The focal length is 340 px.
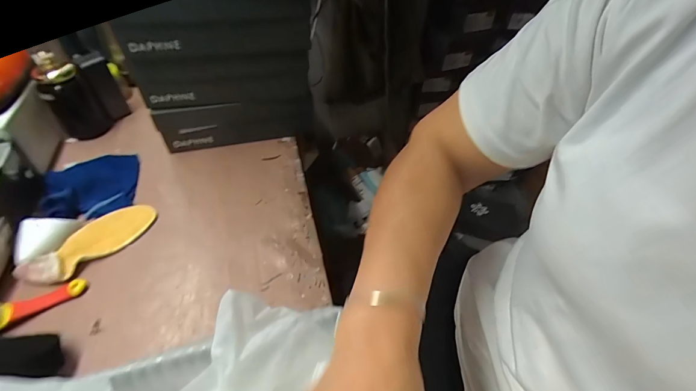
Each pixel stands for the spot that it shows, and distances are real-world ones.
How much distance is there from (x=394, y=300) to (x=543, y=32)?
20.9 centimetres

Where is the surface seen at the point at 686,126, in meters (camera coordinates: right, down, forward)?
(0.164, -0.034, 0.162)

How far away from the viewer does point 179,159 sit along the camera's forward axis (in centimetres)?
65.3

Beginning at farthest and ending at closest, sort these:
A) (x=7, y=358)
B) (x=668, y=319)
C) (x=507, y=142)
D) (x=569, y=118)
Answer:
(x=7, y=358) → (x=507, y=142) → (x=569, y=118) → (x=668, y=319)

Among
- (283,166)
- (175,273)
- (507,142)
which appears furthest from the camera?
(283,166)

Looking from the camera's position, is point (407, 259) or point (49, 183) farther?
point (49, 183)

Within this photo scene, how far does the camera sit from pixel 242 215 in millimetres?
571

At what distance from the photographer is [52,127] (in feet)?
2.067

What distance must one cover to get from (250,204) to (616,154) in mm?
513

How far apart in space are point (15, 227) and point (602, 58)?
710 mm

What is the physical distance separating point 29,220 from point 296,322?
0.460m

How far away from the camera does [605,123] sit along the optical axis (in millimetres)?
200

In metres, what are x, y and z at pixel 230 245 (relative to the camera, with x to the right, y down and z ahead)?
(-0.184, 0.078, 0.527)

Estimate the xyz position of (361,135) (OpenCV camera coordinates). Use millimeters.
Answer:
(47, -210, 1175)

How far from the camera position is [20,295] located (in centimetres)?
44.8

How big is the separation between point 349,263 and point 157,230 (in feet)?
1.377

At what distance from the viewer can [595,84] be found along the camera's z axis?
0.206 meters

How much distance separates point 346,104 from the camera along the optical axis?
0.998m

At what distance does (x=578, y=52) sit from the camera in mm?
209

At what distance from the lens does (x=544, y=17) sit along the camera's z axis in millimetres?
234

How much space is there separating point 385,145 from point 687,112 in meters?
1.104

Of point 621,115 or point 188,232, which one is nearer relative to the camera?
point 621,115

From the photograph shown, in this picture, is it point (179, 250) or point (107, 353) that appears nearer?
point (107, 353)
